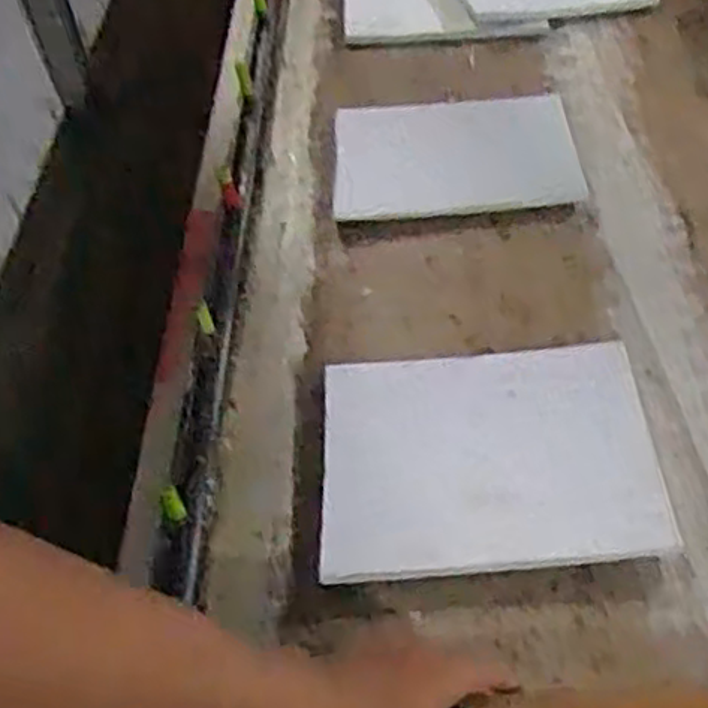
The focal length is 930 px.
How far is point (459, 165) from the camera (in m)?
1.044
